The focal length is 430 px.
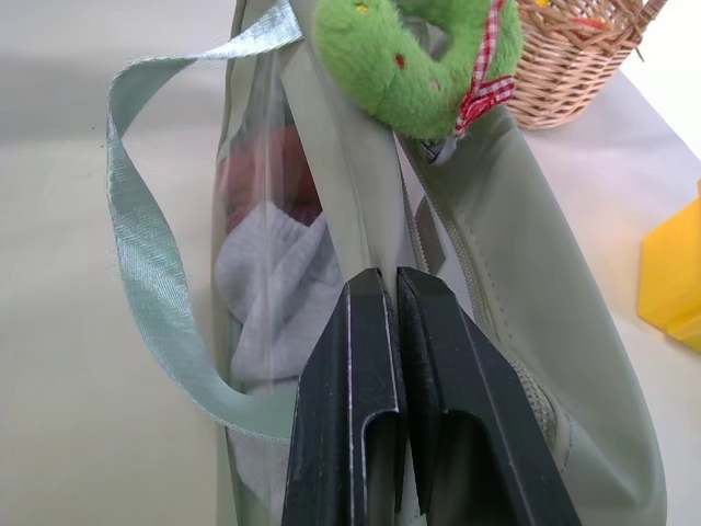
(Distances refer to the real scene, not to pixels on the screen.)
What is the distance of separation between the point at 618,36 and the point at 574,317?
0.409 meters

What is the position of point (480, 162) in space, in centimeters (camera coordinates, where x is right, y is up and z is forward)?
(4.2, 3.1, 13.2)

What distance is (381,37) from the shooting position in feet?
0.329

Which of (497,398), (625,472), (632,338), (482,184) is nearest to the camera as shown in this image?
(497,398)

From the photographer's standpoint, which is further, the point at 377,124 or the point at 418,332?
the point at 377,124

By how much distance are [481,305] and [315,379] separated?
63 mm

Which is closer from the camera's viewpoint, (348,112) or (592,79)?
(348,112)

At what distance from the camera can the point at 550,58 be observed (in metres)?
0.368

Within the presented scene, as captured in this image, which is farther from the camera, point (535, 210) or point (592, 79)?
point (592, 79)

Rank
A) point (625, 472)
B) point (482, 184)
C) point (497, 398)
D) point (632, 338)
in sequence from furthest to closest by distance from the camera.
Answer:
point (632, 338) > point (482, 184) > point (625, 472) > point (497, 398)

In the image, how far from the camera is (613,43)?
1.269 ft

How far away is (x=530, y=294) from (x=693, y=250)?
0.303m

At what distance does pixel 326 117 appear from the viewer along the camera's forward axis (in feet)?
0.369

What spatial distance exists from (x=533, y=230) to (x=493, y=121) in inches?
1.62

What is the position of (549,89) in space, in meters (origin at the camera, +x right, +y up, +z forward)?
(0.189, 0.160, 0.396)

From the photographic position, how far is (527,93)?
15.56 inches

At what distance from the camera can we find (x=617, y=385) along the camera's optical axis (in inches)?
3.69

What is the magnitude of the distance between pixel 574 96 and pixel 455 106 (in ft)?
1.268

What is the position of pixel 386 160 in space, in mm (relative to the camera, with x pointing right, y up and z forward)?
(10, 25, 107)

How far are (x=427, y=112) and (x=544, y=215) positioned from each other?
0.041 metres

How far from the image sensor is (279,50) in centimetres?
13.1

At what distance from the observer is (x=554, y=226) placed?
11.1 cm

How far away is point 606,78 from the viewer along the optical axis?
42.6 centimetres
